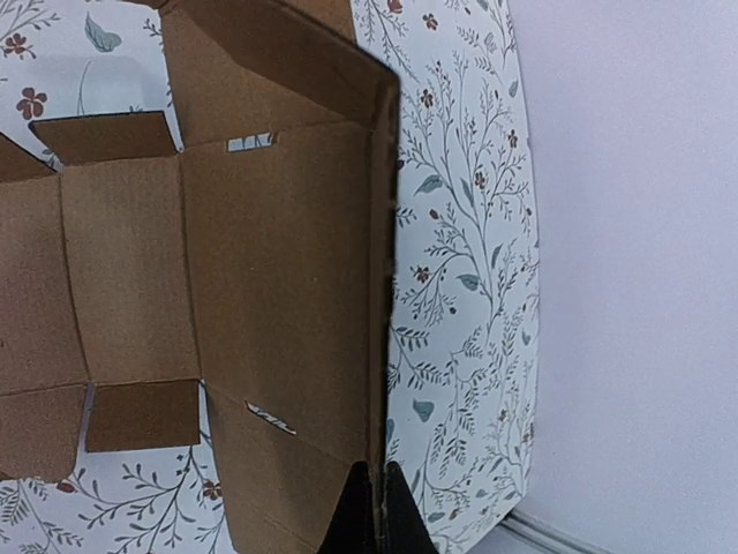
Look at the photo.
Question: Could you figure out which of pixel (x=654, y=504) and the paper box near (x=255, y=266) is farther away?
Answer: pixel (x=654, y=504)

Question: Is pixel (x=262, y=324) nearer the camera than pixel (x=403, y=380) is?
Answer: yes

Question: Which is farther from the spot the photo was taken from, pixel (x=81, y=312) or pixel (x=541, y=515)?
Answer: pixel (x=541, y=515)

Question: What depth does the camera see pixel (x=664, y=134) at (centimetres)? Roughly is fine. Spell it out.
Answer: twenty-seven centimetres

